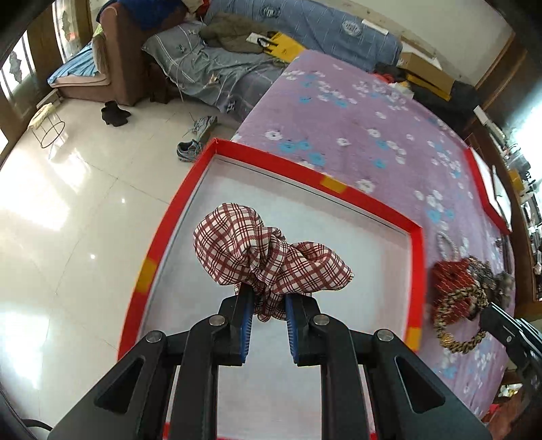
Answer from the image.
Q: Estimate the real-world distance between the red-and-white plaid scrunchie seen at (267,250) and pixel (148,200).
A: approximately 110.6 centimeters
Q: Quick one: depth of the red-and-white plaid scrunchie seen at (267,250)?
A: approximately 9.7 centimeters
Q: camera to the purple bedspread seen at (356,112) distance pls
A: approximately 31.9 centimeters
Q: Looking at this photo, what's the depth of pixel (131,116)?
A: approximately 116.2 centimeters
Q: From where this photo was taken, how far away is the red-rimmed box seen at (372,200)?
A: approximately 20.5 centimeters
